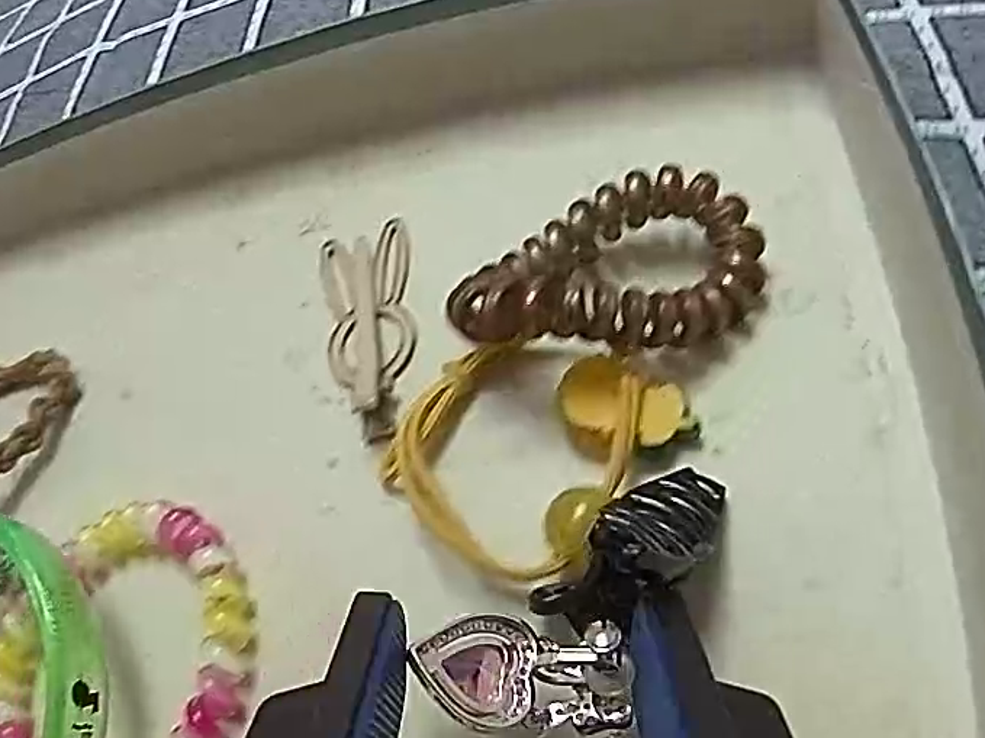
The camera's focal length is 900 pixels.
Give an estimate of the overall length of the brown bead coil near x=549, y=287.
5.6 centimeters

How far into the scene is the silver charm near x=492, y=673, counting from the camera?
12.7 centimeters

